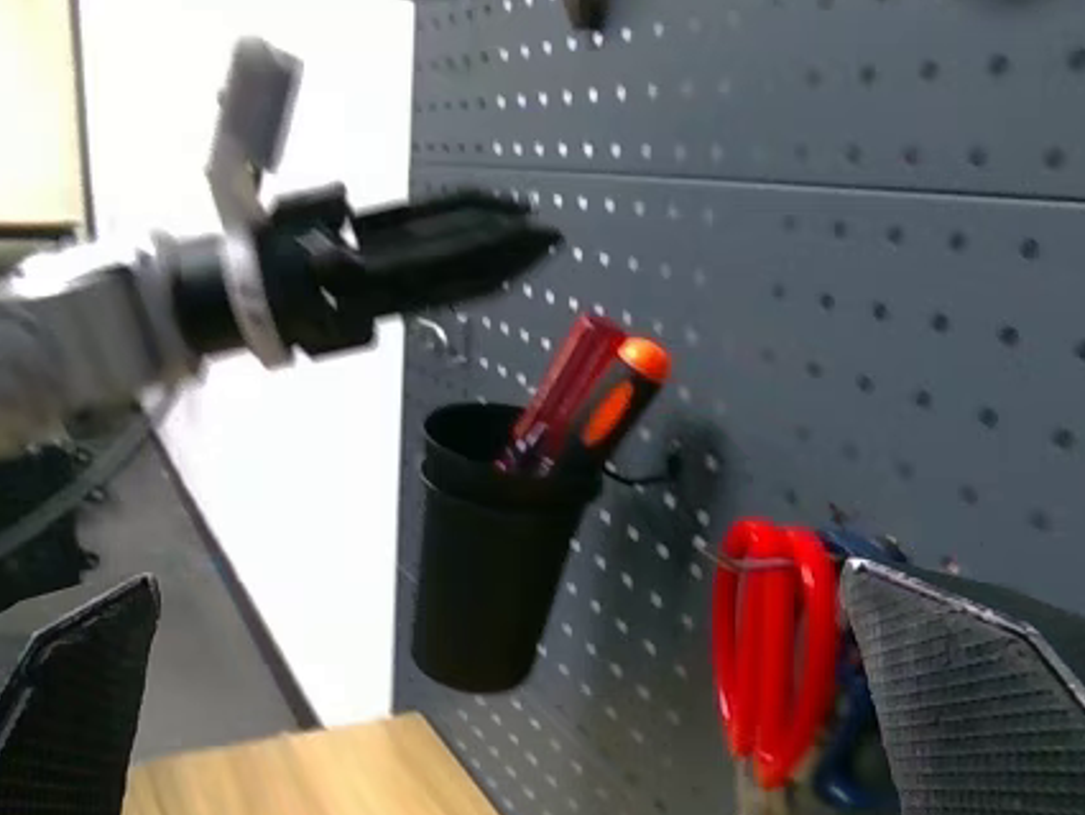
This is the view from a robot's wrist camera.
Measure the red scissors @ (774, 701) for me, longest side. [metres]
0.085 m
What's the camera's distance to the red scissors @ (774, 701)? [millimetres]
311 mm
